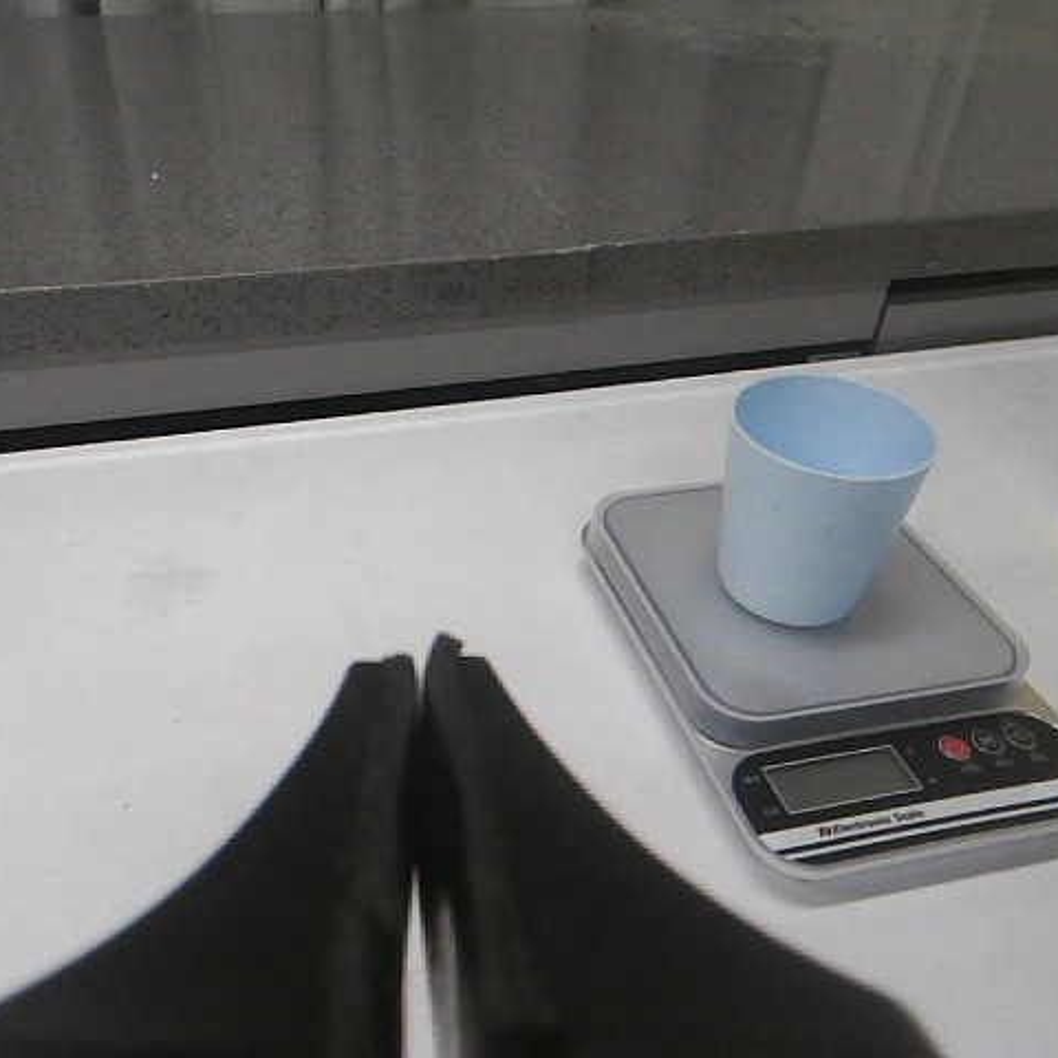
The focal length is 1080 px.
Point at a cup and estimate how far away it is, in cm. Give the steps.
Location: (799, 519)
Edge pixels: (802, 625), (843, 379)
Apparent size = sqrt((843 - 802)**2 + (625 - 379)**2) = 249 px
Actual size ~ 10.1 cm
Depth = focal length * actual size / apparent size = 1080 * 10.1 / 249 = 43.8 cm
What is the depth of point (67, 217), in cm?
62.7
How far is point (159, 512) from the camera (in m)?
0.559
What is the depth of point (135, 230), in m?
0.614
